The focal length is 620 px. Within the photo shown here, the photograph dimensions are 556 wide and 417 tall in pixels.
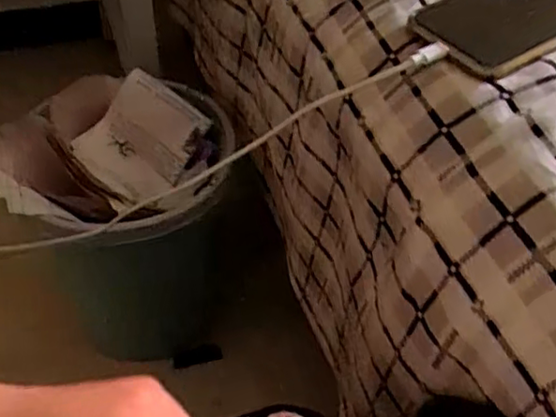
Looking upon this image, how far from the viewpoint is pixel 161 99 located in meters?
0.661

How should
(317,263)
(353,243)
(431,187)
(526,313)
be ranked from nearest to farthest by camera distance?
(526,313) → (431,187) → (353,243) → (317,263)

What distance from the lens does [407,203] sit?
0.350 m

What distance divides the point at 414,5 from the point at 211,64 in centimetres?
34.8

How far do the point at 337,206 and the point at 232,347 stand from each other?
0.361 metres

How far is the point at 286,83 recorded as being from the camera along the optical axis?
47.7 cm

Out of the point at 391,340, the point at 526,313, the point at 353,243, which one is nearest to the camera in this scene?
the point at 526,313

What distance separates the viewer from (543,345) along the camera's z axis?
0.274 metres

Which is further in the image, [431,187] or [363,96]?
[363,96]

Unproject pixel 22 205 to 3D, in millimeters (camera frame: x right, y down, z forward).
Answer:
(-234, -3, 568)

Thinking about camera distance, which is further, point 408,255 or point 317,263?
point 317,263

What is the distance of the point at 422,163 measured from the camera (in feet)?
1.120

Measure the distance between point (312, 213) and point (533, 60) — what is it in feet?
0.704

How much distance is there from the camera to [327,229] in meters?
0.491

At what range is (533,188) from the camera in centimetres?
29.7

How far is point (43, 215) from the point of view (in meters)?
0.571

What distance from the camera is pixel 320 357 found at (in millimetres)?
755

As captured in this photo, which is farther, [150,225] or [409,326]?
[150,225]

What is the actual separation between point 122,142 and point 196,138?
3.35 inches

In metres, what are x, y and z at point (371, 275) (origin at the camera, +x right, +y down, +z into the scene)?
(0.062, 0.044, 0.413)

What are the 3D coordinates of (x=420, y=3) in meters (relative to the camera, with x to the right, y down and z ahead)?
(0.093, -0.134, 0.395)

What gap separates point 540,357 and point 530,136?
0.364ft

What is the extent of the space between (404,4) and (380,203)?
13.4 centimetres
